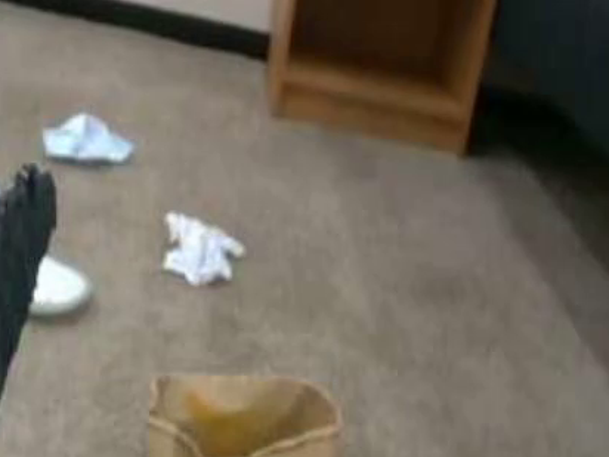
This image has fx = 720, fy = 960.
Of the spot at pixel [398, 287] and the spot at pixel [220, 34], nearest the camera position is the spot at pixel [398, 287].
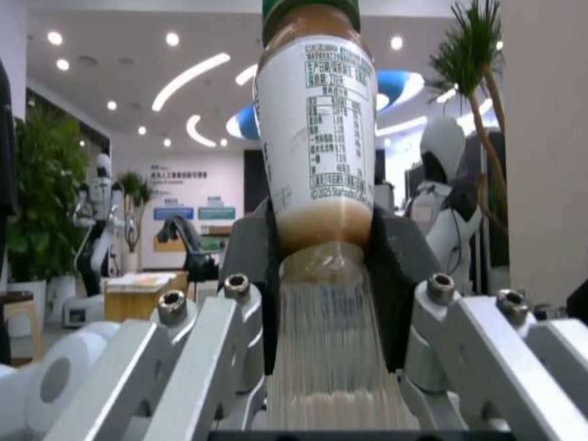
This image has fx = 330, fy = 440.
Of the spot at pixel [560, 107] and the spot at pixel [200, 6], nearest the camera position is the spot at pixel [560, 107].
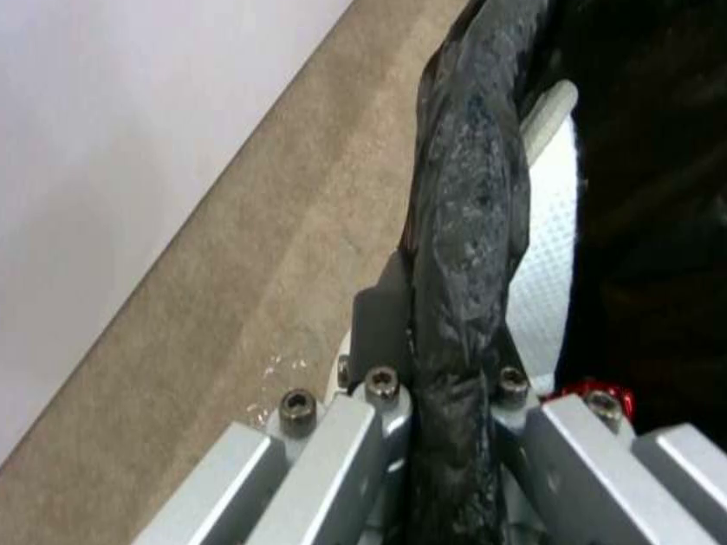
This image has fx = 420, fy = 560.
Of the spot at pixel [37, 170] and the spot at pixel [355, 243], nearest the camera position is the spot at pixel [37, 170].
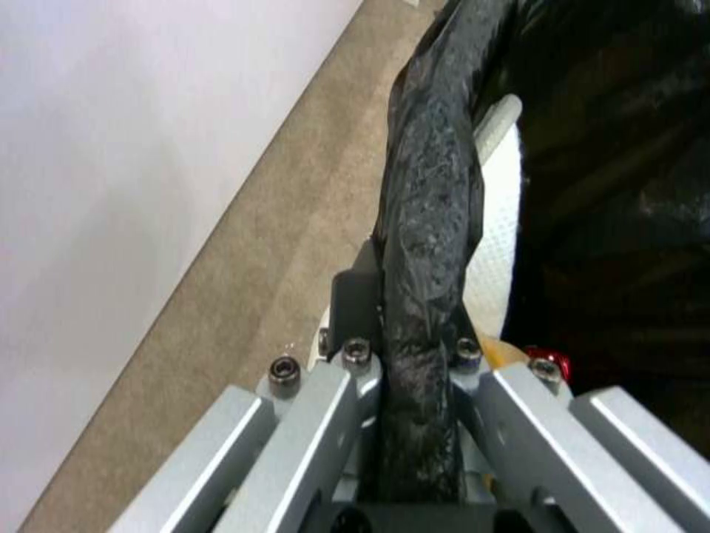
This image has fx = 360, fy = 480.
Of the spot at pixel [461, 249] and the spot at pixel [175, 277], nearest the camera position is the spot at pixel [461, 249].
